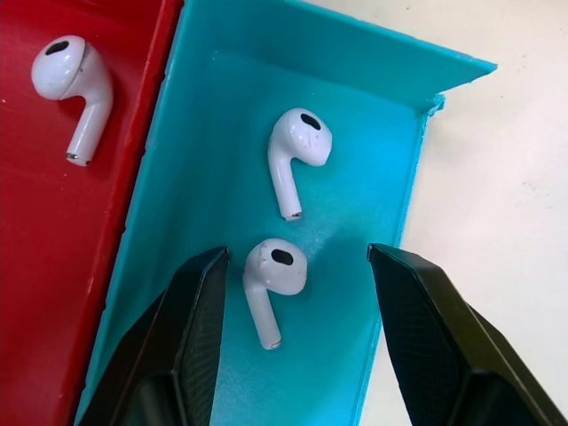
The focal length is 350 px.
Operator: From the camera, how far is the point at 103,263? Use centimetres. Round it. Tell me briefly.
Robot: Roughly 8 cm.
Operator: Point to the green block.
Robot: There isn't a green block in this view.
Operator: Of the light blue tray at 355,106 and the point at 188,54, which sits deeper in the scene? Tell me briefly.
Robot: The farther one is the light blue tray at 355,106.
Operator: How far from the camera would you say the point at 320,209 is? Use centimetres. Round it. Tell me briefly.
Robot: Roughly 11 cm from the viewpoint.
